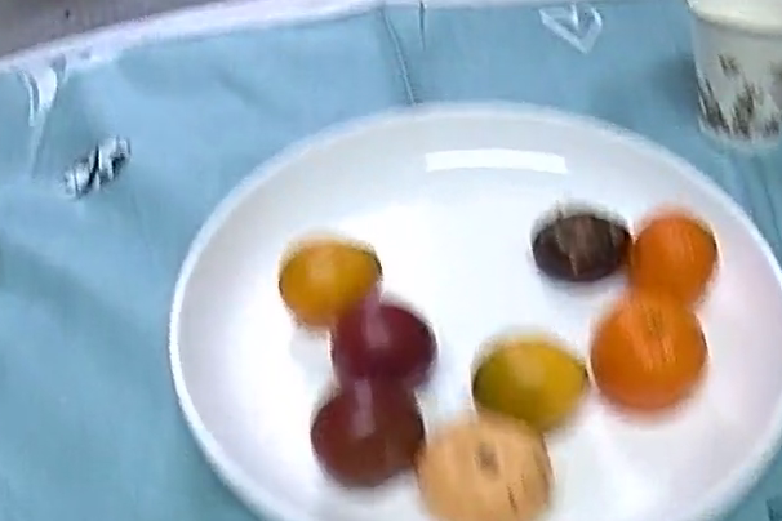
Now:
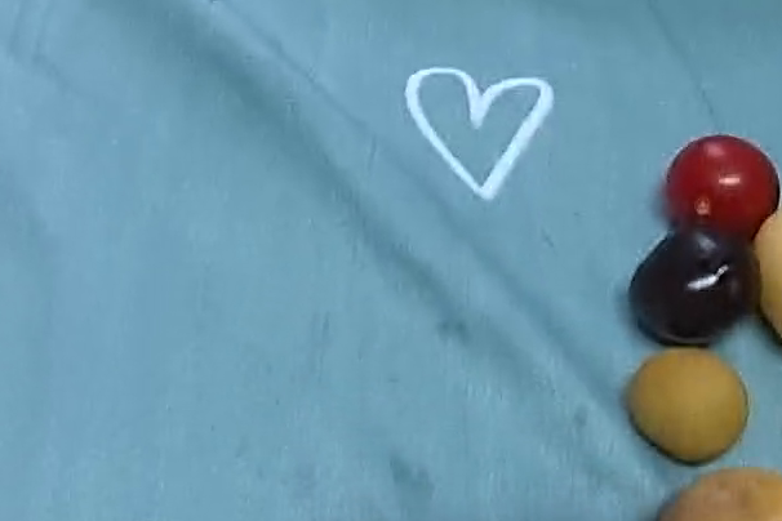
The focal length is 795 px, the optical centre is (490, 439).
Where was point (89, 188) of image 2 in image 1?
out of view
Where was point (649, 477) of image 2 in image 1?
out of view
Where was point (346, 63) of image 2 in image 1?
out of view
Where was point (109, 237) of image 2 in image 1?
out of view
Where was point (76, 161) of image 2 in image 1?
out of view
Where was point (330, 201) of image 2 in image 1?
out of view
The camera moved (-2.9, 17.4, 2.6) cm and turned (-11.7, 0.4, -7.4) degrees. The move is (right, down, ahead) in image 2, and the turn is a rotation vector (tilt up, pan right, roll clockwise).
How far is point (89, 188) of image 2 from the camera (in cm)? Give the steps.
Same point in image 1: out of view, so can't triangulate
Depth ≈ 19.1 cm
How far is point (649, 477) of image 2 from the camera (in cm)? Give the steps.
Same point in image 1: out of view, so can't triangulate
Depth ≈ 18.1 cm
